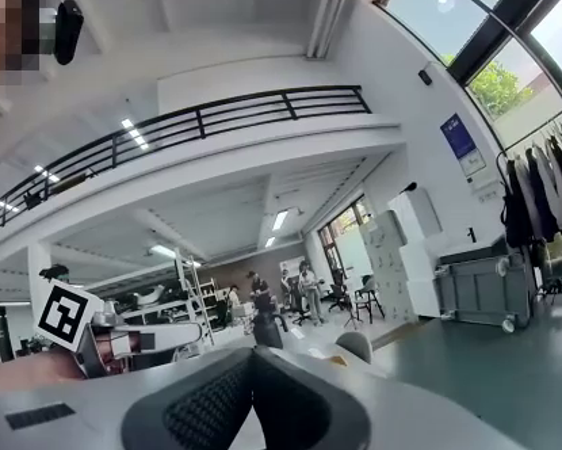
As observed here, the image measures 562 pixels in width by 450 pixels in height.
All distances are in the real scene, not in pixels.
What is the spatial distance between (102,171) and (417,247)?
14.166ft

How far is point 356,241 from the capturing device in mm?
4988

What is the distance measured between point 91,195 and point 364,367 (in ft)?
9.738

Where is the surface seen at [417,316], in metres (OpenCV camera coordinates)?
(2.004, 1.250, 2.541)

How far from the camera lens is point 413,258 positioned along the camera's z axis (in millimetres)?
2469

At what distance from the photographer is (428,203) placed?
2.556 meters

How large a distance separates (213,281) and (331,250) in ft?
11.231

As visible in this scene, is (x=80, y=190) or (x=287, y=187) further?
(x=287, y=187)

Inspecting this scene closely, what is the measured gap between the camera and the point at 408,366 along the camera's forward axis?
4.665 feet

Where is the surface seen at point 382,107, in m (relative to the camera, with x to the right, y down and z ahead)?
(1.598, -1.832, 2.911)

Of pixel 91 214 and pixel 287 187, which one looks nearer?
pixel 91 214

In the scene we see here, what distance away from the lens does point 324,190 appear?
4480 millimetres

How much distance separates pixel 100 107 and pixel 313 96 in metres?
4.798

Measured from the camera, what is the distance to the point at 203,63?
3.069 metres

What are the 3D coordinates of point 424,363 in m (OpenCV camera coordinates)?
(1.268, 1.131, 1.357)

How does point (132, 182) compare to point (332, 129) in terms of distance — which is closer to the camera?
point (132, 182)

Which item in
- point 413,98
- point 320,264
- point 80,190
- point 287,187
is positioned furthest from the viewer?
point 320,264

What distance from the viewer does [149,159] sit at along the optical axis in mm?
2004

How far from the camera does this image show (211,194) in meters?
3.009

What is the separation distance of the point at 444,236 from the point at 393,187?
117.0 centimetres

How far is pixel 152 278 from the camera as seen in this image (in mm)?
2155

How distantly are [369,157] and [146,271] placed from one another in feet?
12.345

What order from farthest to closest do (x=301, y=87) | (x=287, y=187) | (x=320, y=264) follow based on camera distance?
(x=320, y=264), (x=287, y=187), (x=301, y=87)
